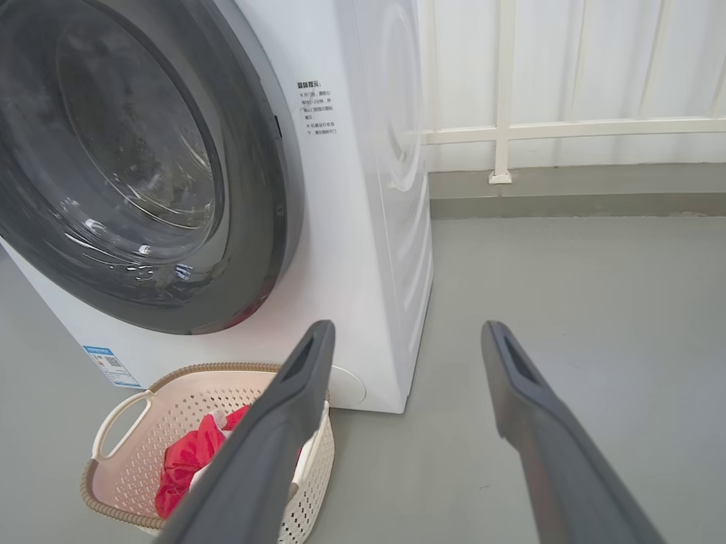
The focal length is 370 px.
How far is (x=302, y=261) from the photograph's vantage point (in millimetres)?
433

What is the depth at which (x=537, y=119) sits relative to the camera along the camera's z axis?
3.422 ft

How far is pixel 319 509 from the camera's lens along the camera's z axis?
46.0 cm

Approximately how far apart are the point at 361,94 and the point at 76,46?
0.974 feet

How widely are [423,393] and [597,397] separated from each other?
0.270 meters

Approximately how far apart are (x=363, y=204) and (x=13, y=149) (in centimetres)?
43.5

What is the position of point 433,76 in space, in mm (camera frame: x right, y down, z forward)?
(199, -550, 1019)

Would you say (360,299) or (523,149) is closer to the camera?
(360,299)

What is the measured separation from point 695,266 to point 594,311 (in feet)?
1.050

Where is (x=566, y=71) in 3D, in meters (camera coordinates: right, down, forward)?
(0.562, -0.556, 0.959)

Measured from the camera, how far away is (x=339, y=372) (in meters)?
0.525

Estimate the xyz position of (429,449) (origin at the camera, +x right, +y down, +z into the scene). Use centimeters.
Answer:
(9.4, 25.5, 51.5)

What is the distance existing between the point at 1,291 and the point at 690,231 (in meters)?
2.099

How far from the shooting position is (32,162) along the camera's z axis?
469mm

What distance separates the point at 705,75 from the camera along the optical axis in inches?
34.34

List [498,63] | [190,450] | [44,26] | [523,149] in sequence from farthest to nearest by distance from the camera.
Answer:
[523,149] → [498,63] → [190,450] → [44,26]

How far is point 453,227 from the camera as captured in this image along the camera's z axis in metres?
1.129

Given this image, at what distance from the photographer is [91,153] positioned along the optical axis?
47.1cm

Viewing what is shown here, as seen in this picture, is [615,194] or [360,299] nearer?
[360,299]

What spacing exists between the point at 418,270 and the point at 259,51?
420 mm

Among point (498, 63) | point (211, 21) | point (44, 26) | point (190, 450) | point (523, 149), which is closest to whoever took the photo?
point (211, 21)

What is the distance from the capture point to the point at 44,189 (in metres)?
0.484

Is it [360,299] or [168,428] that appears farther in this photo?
[168,428]
